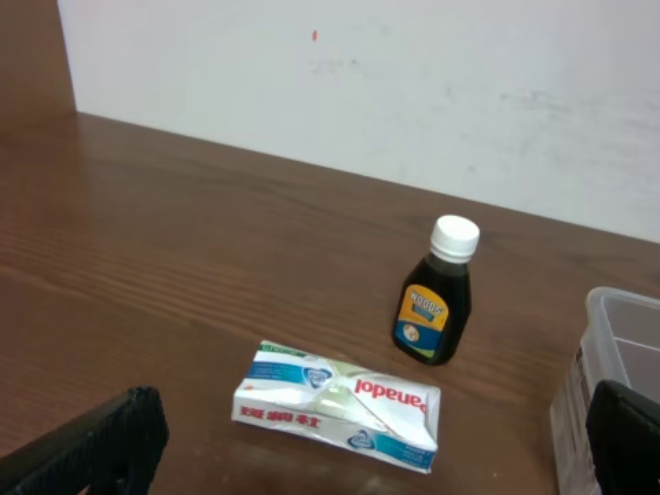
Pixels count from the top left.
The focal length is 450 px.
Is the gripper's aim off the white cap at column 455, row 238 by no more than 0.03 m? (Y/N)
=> N
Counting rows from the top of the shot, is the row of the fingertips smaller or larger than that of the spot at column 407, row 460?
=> smaller
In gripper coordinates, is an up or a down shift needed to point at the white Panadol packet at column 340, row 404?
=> down
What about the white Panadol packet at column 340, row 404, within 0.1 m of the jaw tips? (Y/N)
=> N
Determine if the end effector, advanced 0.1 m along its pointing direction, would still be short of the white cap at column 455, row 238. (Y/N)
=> Y
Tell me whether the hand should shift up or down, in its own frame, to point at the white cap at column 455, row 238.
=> down
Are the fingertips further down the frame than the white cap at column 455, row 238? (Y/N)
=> Y
